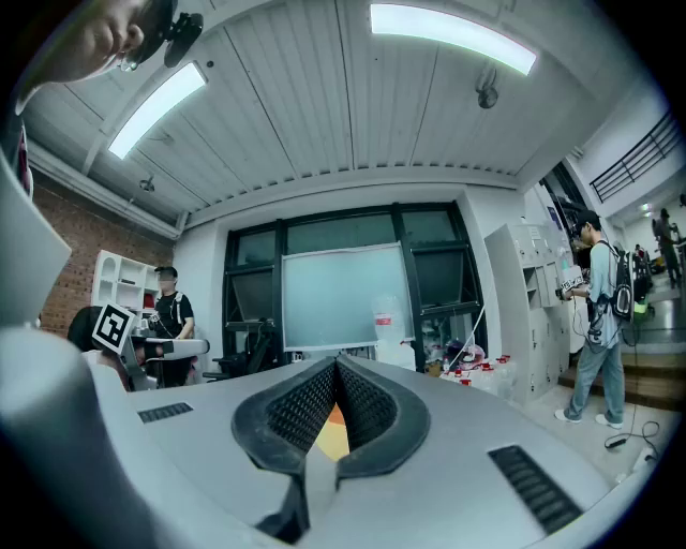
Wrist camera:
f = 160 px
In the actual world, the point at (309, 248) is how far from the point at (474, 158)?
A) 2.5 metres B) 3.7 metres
A
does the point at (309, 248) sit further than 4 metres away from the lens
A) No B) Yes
A
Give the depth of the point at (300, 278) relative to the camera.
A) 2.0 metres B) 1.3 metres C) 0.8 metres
A
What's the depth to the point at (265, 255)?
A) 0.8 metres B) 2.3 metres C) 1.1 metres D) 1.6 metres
B
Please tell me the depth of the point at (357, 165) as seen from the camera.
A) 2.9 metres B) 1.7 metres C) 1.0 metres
B
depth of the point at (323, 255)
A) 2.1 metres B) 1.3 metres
A
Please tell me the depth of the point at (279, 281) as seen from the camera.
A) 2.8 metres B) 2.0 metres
B
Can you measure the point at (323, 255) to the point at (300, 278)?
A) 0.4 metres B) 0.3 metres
A
